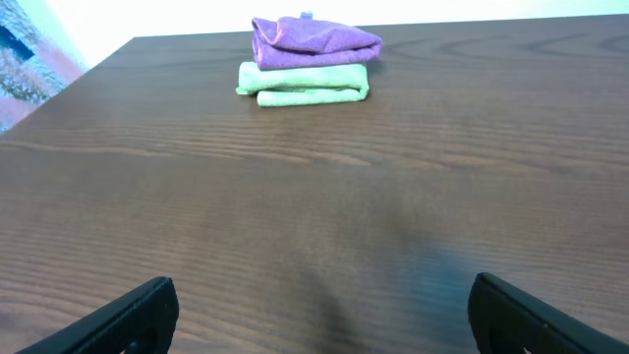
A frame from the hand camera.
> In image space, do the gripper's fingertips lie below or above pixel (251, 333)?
The gripper's fingertips appear above pixel (251, 333) in the photo.
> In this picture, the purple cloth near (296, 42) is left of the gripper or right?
left
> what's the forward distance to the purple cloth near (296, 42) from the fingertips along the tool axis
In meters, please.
0.326 m along the approach axis.
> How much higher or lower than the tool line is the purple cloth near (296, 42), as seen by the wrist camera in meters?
Around 0.050 m up, I think.
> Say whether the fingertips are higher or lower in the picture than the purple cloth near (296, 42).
In the picture, the fingertips appear lower than the purple cloth near (296, 42).
